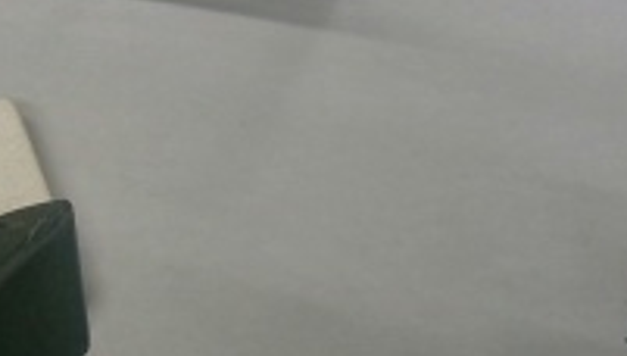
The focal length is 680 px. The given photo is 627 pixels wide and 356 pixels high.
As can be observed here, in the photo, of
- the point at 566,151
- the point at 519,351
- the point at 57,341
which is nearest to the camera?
the point at 57,341

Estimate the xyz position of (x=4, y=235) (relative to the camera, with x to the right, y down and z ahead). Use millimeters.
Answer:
(-38, 7, 83)

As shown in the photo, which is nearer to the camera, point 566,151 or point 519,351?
point 519,351

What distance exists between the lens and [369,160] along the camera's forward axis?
142 mm

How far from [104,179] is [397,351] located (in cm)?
7.2

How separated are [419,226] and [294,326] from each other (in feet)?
0.103

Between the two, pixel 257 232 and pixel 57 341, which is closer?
pixel 57 341

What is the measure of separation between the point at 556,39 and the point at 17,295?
0.126 m

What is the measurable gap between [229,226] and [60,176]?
0.040m

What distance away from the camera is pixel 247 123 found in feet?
0.492

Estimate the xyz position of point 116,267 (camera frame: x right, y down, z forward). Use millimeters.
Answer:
(-39, 18, 135)

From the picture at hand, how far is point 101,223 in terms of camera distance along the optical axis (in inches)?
5.52

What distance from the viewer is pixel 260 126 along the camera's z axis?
0.149 metres

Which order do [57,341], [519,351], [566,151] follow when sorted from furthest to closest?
[566,151], [519,351], [57,341]

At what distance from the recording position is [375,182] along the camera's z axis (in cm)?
13.9

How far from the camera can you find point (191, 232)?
0.137 m

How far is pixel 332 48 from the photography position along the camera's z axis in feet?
0.522

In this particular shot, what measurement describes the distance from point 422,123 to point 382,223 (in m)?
0.025

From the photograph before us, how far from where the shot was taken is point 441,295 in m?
0.126

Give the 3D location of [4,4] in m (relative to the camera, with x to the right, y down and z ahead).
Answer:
(-0.079, -0.044, 0.177)

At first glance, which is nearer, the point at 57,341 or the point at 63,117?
the point at 57,341

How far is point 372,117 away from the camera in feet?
0.485

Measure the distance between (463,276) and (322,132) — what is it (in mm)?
43
